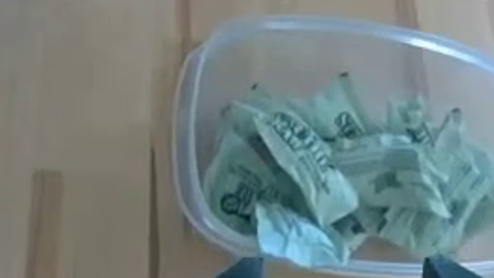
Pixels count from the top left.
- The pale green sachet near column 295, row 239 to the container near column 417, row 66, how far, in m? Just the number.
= 0.141
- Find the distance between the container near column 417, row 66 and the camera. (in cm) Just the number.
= 30.0
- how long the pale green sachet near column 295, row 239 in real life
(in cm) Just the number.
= 3.3
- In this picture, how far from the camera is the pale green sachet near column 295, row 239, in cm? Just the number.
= 19.7
